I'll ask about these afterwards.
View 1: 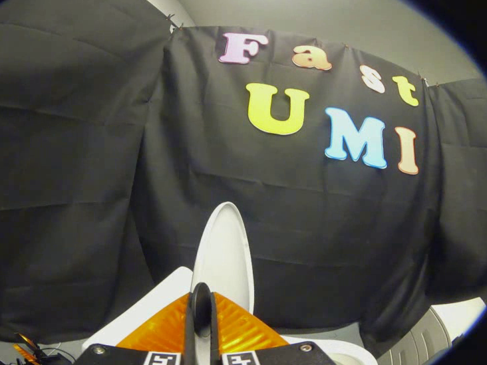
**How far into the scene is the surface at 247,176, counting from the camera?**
approx. 1.030 meters

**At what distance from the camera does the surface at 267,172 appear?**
approx. 1.032 meters

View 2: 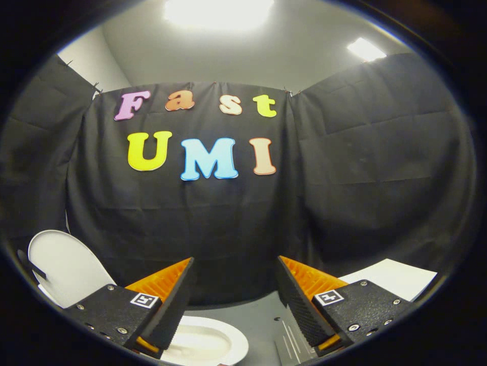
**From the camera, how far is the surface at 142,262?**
approx. 0.796 meters

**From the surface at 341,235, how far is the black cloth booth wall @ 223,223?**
approx. 0.717 meters

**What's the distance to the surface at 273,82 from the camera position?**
approx. 1.438 meters

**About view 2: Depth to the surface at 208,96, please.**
approx. 1.218 meters

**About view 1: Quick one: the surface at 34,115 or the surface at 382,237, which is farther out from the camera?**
the surface at 382,237

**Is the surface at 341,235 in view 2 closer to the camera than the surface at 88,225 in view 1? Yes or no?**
no

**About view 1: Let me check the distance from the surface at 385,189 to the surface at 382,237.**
approx. 0.294 meters

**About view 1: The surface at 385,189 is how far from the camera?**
approx. 1.005 meters

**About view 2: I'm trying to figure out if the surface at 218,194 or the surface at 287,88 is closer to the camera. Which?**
the surface at 218,194

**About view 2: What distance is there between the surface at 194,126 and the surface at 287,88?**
approx. 1.115 meters

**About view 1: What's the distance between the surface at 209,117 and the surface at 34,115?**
approx. 0.817 meters

